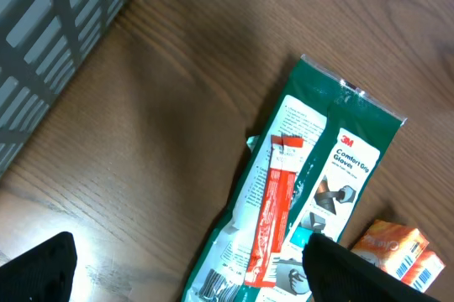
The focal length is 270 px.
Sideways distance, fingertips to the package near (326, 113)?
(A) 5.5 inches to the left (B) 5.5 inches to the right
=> B
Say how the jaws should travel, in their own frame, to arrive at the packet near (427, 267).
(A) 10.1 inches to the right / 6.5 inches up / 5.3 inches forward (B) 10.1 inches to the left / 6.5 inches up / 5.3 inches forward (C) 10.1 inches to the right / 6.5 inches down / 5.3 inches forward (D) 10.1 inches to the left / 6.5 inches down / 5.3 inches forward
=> C
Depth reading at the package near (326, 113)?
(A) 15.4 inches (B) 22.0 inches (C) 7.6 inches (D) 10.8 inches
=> D
